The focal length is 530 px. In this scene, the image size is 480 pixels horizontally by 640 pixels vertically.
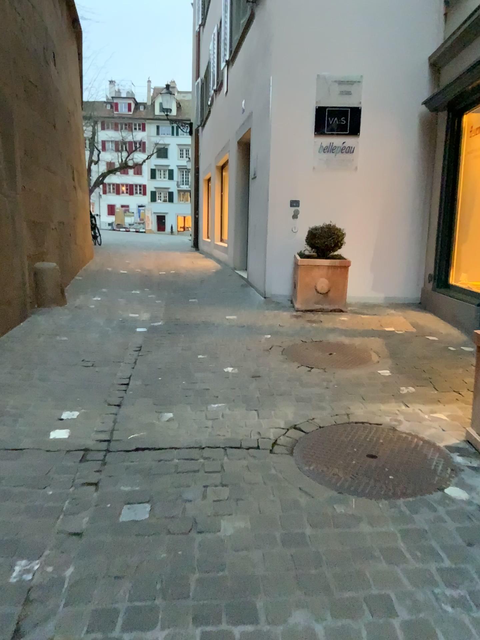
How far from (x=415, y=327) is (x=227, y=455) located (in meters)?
2.84

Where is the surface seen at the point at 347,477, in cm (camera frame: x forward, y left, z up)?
(231, -47, -72)

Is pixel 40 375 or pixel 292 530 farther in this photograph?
pixel 40 375

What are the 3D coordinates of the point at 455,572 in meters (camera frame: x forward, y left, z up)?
(1.72, -0.70, -0.84)

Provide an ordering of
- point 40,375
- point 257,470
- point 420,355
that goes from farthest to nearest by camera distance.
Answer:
point 420,355 > point 40,375 > point 257,470

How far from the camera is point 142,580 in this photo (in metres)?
1.70

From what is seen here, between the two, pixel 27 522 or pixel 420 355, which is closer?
pixel 27 522

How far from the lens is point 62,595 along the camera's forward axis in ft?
5.39

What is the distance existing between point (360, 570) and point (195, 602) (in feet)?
1.79

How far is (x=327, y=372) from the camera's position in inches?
144

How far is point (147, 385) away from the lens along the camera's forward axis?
3.39m

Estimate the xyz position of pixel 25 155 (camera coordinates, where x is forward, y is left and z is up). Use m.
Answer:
(4.76, 1.92, 1.42)

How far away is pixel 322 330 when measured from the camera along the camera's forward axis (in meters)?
4.74

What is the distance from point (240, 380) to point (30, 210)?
2.77 meters

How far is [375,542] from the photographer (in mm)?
1868

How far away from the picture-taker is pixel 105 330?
468 centimetres

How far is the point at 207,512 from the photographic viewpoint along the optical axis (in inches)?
81.1

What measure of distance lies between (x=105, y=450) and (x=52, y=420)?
1.57ft

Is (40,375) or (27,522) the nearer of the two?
(27,522)

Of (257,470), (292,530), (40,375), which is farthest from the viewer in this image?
(40,375)

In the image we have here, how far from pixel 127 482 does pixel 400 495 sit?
3.76ft

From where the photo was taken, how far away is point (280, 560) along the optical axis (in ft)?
5.84

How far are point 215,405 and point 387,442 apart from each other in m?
1.00
